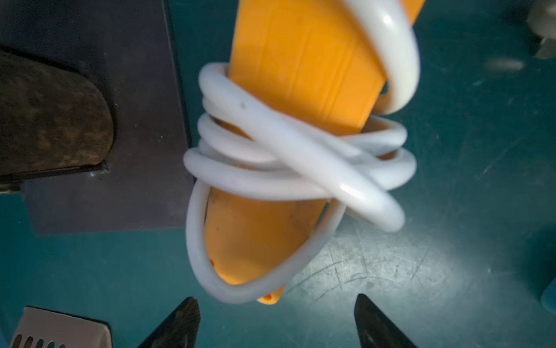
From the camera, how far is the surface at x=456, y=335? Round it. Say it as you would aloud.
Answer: Five inches.
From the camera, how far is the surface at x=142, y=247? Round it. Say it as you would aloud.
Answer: Six inches.
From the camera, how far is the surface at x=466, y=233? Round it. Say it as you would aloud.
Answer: Five inches.
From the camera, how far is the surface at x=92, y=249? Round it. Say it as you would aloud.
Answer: Six inches.
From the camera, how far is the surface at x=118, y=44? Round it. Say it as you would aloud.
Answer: Five inches.
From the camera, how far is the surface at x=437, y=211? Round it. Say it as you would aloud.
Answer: Five inches.
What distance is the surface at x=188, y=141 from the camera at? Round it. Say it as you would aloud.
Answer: Five inches.
